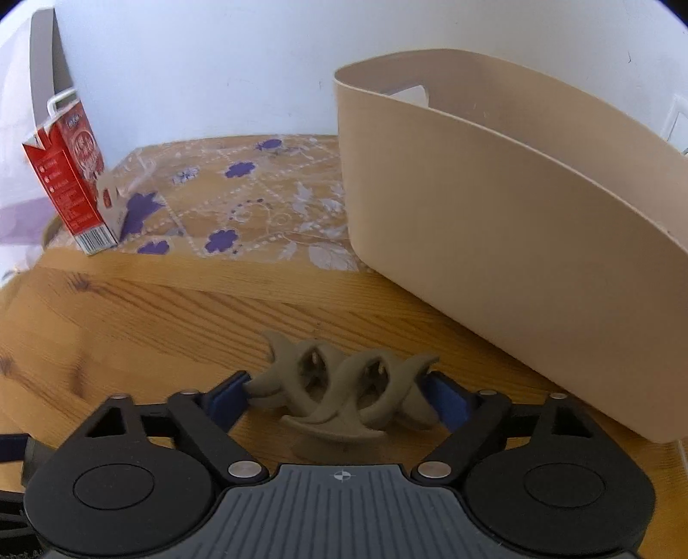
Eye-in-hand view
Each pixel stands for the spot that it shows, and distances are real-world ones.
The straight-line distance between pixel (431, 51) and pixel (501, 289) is 17.7 centimetres.
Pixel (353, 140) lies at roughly 12.0 centimetres from the camera.
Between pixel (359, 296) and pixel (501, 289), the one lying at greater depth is pixel (359, 296).
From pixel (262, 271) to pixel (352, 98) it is 12.4 centimetres.
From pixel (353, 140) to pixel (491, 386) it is 13.6 centimetres.
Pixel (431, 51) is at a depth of 17.0 centimetres.
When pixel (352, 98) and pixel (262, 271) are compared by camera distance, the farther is pixel (262, 271).
